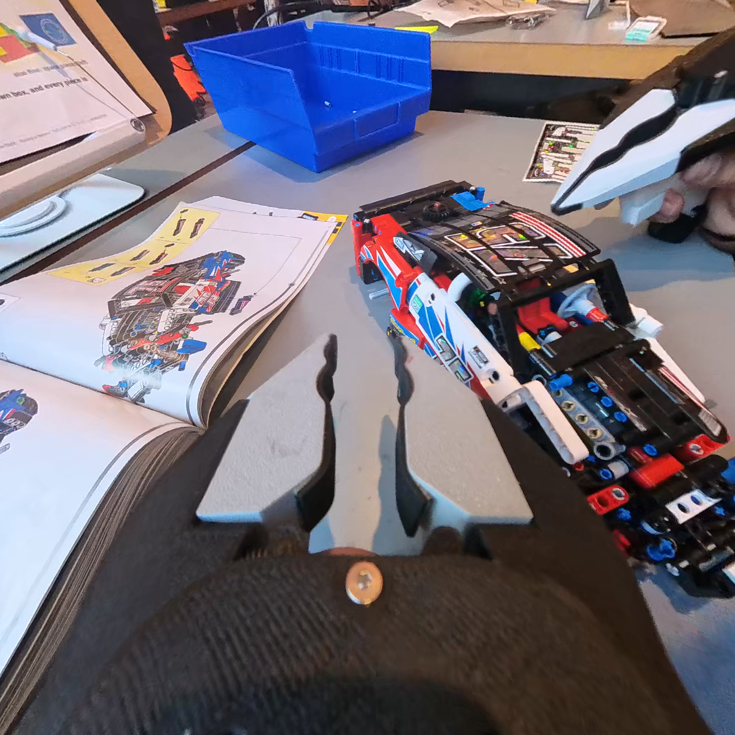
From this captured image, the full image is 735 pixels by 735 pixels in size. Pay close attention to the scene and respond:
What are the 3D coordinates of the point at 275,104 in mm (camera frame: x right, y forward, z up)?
(-110, 369, 315)

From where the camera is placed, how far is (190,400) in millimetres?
176

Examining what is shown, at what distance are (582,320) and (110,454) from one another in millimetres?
252

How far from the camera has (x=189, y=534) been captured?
0.060 m

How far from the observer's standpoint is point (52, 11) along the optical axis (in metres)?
0.289

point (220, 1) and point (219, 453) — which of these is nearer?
point (219, 453)

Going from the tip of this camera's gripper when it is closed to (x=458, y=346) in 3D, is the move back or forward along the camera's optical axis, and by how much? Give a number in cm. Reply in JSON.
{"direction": "forward", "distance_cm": 1.9}

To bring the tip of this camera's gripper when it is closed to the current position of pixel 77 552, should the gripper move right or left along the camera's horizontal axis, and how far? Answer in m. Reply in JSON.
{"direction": "left", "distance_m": 0.122}

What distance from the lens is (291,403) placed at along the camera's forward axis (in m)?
0.092

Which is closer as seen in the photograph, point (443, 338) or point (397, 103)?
point (443, 338)

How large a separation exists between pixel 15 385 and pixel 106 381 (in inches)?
1.92

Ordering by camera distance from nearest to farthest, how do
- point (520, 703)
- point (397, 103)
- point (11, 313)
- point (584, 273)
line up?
point (520, 703) < point (584, 273) < point (11, 313) < point (397, 103)

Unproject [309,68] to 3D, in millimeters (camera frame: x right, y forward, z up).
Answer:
(-103, 550, 533)

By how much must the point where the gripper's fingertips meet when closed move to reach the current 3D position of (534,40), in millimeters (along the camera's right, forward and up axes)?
(229, 272, 435)

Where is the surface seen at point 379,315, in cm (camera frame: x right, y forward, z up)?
(1.0, 24.6, 4.1)

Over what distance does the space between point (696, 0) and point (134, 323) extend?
0.852 m

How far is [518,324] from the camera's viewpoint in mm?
166

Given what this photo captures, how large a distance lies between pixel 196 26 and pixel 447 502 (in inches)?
92.21

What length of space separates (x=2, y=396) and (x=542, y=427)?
0.289 m

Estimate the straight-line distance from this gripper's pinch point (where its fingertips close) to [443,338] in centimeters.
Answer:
5.3

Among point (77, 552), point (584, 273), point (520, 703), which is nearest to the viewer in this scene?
point (520, 703)

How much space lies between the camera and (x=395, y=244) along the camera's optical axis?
21.5 centimetres

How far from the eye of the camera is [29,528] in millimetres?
134

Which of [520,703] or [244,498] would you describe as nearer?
[520,703]

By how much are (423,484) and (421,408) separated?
0.026 m

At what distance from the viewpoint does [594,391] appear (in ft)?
0.469

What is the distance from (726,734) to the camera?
0.111 meters
